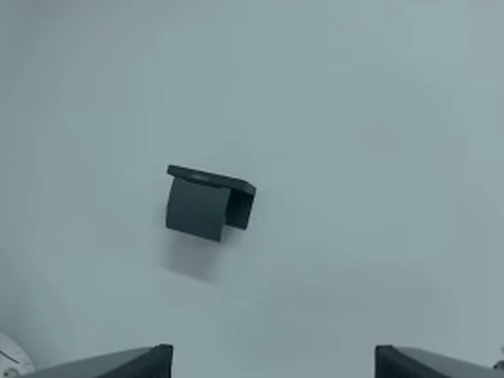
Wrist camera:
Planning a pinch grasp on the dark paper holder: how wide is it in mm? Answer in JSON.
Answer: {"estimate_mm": 128}
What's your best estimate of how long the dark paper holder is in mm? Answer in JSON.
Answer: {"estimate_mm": 181}
